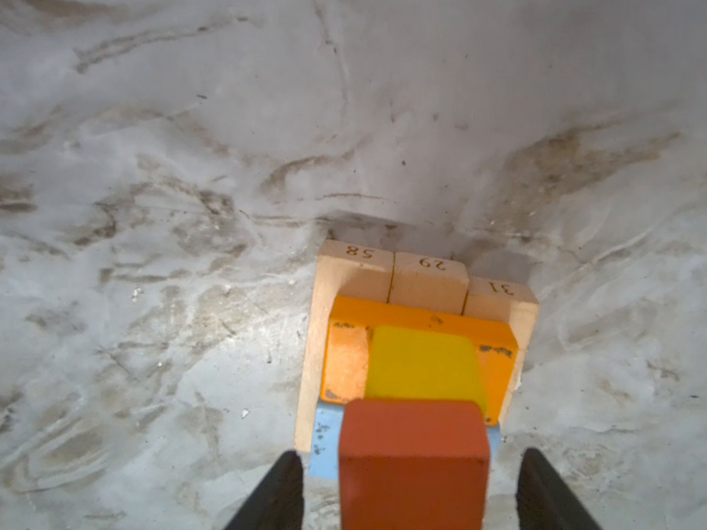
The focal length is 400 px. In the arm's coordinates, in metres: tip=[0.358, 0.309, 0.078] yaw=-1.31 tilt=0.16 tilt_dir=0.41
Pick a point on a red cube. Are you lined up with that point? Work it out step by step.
Red cube: at (414, 470)
Where the gripper would land: (407, 474)
Error right in the image ≈ 0.002 m
Error up in the image ≈ 0.015 m
Image right, in the arm's axes = (cos(yaw), sin(yaw)) = (cos(-1.31), sin(-1.31)) = (0.258, -0.966)
Image up, in the arm's axes = (-sin(yaw), cos(yaw)) = (0.966, 0.258)
Move = error right * image right + error up * image up = 0.002 * (0.258, -0.966) + 0.015 * (0.966, 0.258) = (0.015, 0.002) m
New position = tip + move = (0.358, 0.309) + (0.015, 0.002) = (0.373, 0.311) m
Length of the move = sqrt(0.015^2 + 0.002^2) = 0.015 m
Lined up (within 0.02 m)? 0.015 < 0.02, so yes
